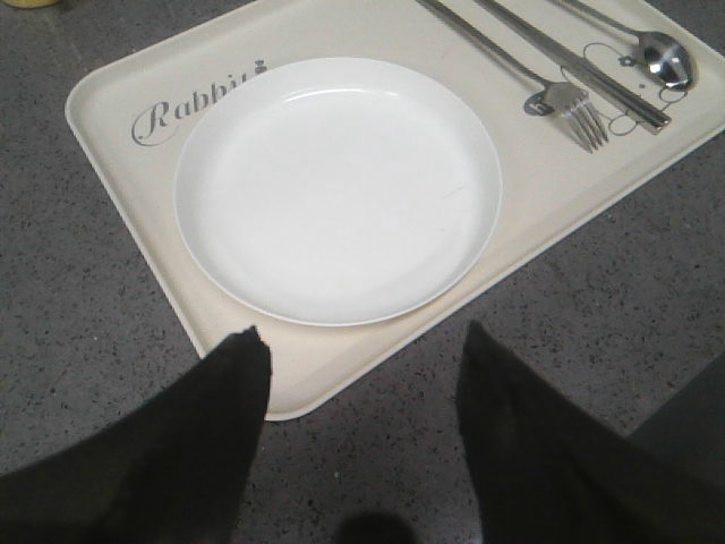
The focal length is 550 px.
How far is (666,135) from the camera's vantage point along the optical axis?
0.347 metres

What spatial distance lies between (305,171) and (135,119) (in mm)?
120

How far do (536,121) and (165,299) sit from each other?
248 mm

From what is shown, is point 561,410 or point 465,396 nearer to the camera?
point 561,410

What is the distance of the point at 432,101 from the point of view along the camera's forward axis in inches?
14.10

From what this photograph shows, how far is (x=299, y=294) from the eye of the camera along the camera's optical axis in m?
0.297

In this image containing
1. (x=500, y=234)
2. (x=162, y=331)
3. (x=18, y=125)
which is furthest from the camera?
(x=18, y=125)

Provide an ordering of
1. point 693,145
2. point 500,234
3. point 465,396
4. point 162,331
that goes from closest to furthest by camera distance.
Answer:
1. point 465,396
2. point 162,331
3. point 500,234
4. point 693,145

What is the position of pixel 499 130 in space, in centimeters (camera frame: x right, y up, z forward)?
(8.6, 7.3, 35.2)

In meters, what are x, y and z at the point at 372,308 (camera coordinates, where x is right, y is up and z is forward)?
(0.005, -0.033, 0.292)

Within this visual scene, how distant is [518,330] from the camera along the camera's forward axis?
11.27 inches

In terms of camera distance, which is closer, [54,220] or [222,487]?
[222,487]

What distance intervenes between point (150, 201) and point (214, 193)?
0.038 m

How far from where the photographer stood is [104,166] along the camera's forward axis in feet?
1.111

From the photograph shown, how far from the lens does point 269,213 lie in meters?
0.323

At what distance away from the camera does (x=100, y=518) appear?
0.060m

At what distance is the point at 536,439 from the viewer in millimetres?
84

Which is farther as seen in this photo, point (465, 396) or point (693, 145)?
point (693, 145)

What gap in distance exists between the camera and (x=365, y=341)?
0.932 ft

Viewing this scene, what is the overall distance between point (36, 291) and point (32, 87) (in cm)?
16.0

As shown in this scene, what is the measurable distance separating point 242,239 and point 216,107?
0.087 m

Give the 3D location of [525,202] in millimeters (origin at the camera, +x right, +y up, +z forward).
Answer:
(94, 26, 325)

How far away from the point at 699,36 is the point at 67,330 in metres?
0.442
